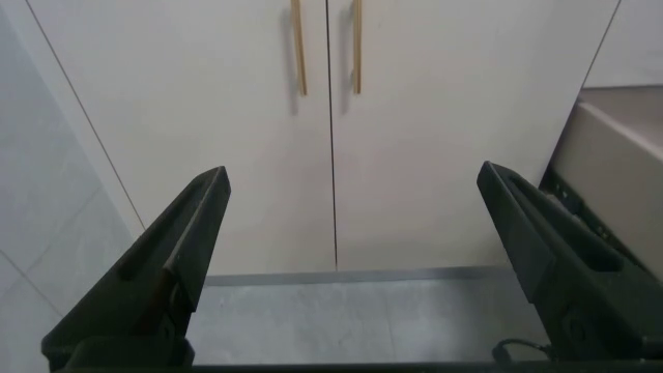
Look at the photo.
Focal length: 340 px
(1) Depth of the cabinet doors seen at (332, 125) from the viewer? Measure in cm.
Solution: 57.4 cm.
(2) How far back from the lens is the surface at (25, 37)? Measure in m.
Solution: 0.480 m.
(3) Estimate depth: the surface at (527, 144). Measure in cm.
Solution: 60.0 cm.
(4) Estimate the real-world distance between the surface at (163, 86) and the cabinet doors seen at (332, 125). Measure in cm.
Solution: 27.5 cm.
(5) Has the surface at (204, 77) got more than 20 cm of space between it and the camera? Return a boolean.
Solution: True
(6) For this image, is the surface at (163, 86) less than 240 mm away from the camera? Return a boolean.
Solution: False
